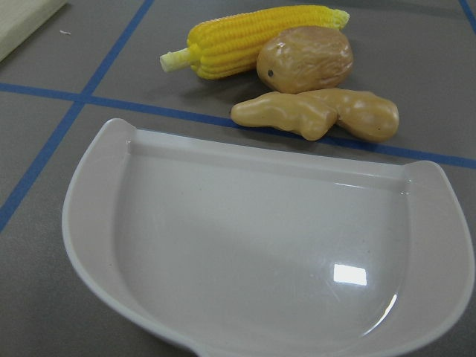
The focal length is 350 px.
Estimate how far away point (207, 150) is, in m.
0.265
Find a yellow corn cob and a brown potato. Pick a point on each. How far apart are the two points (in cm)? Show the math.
Yellow corn cob: at (224, 46), depth ~ 29.1 cm
Brown potato: at (306, 59), depth ~ 28.0 cm
Gap across the image ~ 6.9 cm
Depth gap = 29.1 - 28.0 = 1.1 cm
Straight-line distance = sqrt(gap across the image**2 + depth gap**2) = sqrt(6.9**2 + 1.1**2) = 7.0 cm
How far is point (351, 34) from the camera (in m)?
0.388
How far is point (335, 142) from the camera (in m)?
0.285
